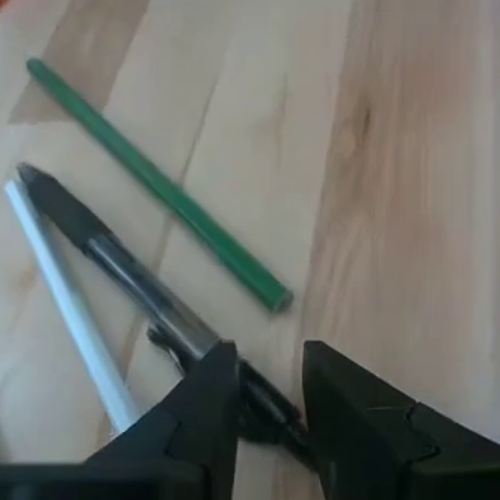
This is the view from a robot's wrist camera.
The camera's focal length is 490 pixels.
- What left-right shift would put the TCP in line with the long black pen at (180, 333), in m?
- Left by 0.021m.
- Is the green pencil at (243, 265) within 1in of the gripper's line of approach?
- Yes.
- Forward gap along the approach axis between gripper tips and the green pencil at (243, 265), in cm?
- ~2.7cm.
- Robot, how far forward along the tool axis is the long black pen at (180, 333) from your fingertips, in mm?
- ~16mm.
